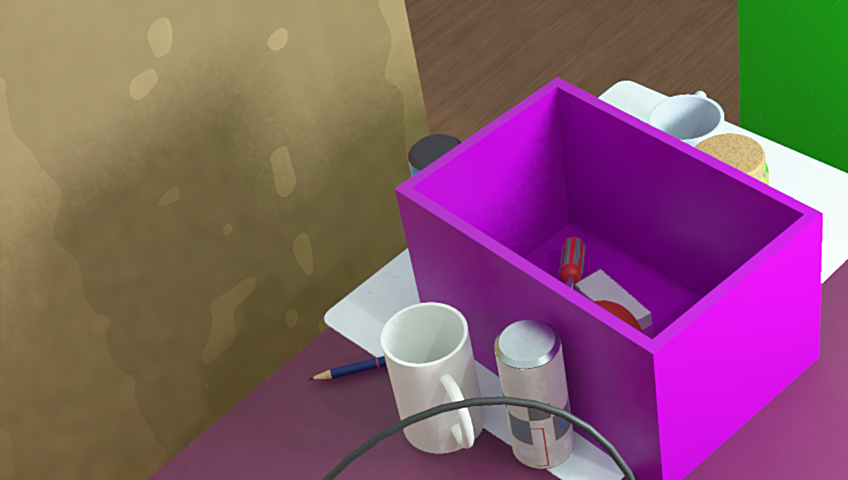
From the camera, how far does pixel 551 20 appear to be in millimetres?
3108

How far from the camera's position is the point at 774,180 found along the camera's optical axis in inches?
57.50

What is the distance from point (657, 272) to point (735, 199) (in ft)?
0.57

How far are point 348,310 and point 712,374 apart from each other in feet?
1.30

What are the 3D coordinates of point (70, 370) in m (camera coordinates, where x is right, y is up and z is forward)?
(-0.400, -0.148, 1.665)

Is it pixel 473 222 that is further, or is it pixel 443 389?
pixel 473 222

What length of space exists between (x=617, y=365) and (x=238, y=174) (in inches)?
28.56

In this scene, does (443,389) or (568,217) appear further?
(568,217)

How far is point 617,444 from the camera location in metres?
1.22

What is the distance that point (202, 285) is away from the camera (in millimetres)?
1769

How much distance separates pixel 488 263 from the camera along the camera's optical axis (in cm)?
121.6

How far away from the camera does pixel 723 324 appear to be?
114.1 centimetres

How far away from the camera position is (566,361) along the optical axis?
1.21m

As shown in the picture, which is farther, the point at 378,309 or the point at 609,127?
the point at 378,309

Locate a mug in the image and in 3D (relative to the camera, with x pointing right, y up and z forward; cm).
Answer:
(436,379), at (1.0, -11.5, 120.8)

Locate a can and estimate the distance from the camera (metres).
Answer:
(538,380), 1.163 metres

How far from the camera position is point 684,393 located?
1.15m

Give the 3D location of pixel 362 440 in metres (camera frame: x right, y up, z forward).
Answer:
(-0.054, -0.177, 1.297)

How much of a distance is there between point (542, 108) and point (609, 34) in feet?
5.71
